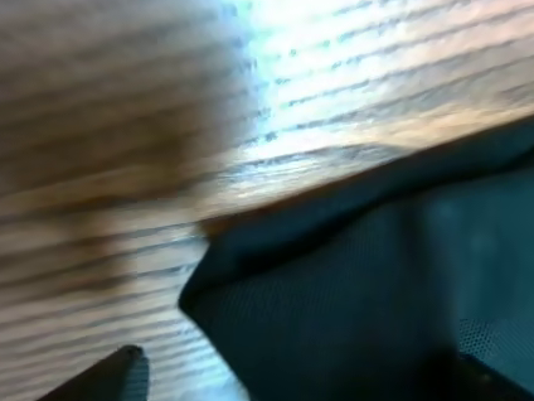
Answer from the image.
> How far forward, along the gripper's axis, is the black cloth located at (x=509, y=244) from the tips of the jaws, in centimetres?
3.6cm
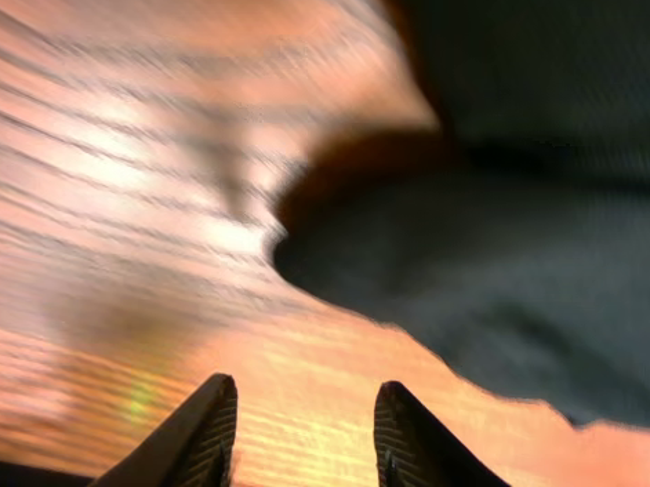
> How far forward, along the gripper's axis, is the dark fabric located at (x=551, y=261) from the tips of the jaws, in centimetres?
2.2cm
